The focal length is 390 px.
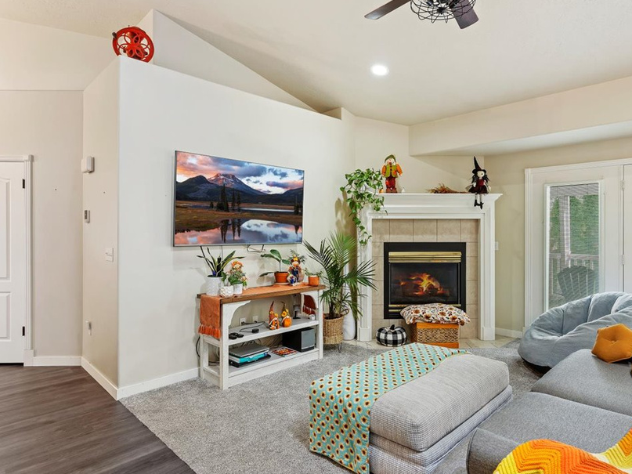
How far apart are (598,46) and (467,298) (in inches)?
118

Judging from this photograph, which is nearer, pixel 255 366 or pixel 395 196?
pixel 255 366

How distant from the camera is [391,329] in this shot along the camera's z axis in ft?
15.0

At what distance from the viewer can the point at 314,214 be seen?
4533 mm

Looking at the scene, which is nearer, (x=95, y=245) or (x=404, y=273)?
(x=95, y=245)

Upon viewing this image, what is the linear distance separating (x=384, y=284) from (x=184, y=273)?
7.93 ft

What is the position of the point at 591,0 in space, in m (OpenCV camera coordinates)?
(1.84, -1.58, 2.46)

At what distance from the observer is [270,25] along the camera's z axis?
344 cm

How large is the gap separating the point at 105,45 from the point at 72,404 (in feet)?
11.3

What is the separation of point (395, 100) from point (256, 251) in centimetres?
234

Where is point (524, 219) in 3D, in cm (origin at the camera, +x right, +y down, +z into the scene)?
(267, -22, 480)

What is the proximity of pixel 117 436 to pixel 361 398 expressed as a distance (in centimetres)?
165

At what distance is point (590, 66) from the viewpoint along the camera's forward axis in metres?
3.21

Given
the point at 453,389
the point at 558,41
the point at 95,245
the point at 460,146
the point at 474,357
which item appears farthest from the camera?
the point at 460,146

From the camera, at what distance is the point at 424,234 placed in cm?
487

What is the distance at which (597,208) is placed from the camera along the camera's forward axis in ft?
13.6

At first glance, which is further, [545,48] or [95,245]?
[95,245]

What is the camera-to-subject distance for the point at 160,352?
11.2 feet

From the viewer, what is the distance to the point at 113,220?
3.24 m

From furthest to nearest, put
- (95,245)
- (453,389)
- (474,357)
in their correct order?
(95,245) → (474,357) → (453,389)

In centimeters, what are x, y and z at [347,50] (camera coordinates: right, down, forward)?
(30, -172, 360)

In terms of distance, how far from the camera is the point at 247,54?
4063 millimetres

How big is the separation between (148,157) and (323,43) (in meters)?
1.83
